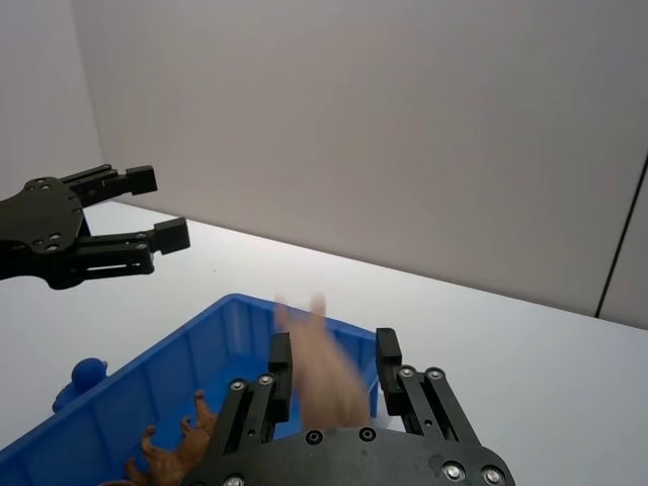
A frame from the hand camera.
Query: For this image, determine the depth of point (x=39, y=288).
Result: Roughly 0.557 m
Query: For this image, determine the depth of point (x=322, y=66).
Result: Roughly 0.556 m
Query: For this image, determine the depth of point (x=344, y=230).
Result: Roughly 0.637 m
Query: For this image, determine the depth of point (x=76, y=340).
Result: Roughly 0.453 m
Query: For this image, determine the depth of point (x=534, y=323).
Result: Roughly 0.479 m
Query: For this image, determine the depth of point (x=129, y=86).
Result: Roughly 0.757 m
